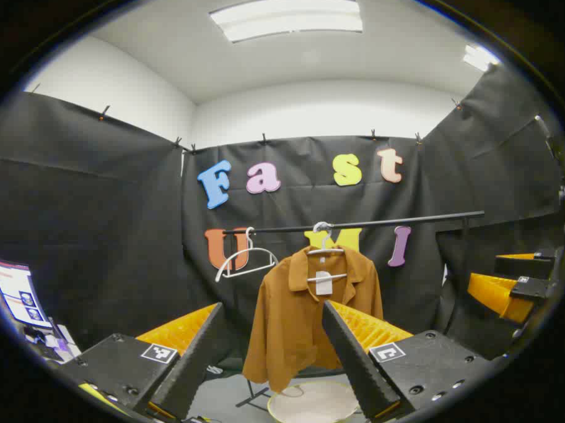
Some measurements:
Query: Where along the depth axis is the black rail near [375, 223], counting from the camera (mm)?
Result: 465 mm
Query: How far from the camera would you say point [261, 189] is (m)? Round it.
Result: 1.16 m
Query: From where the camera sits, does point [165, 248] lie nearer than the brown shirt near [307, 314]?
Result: No
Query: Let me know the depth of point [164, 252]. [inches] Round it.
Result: 38 in
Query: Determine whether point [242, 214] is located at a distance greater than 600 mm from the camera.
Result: Yes
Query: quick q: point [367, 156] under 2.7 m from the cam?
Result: Yes
